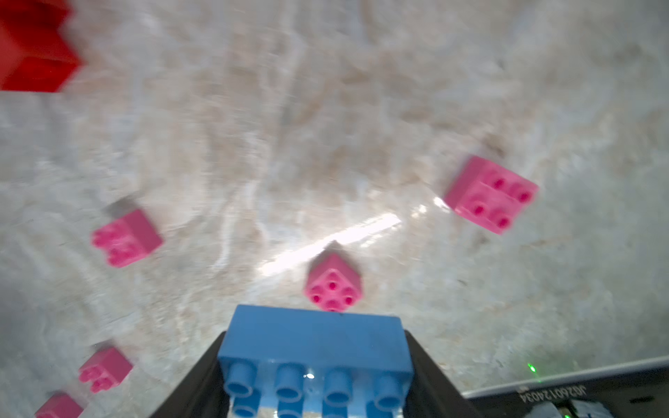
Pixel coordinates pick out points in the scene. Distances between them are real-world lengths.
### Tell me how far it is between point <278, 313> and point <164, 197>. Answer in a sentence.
It's about 14.5 cm.

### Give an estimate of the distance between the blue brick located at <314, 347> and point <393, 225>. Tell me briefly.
About 10.9 cm.

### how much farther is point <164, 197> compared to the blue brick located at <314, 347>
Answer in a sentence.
The gap is 10.2 cm.

